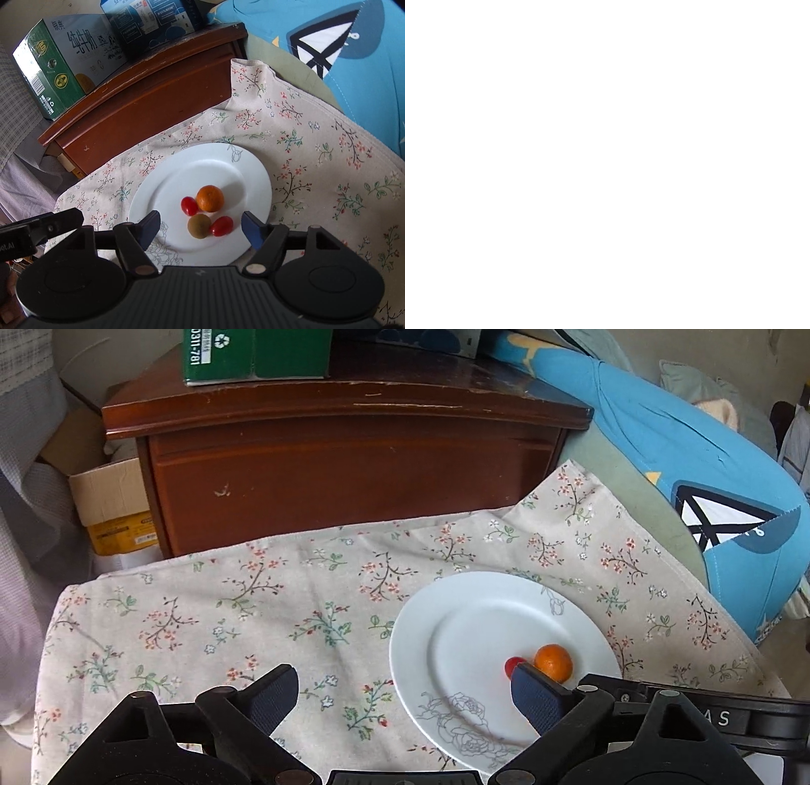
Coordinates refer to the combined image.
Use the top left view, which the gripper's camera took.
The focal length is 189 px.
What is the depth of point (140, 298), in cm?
4.3
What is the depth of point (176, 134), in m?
0.387
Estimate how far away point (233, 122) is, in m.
0.336
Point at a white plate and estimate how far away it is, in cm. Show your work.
Location: (255, 172)
Edges: (167, 247), (251, 152)
Size in pixels = √((251 - 167)² + (247 - 152)²) = 127 px
True size ≈ 17.0 cm
Depth = focal length · true size / size in pixels = 189 · 17.0 / 127 = 25.3 cm
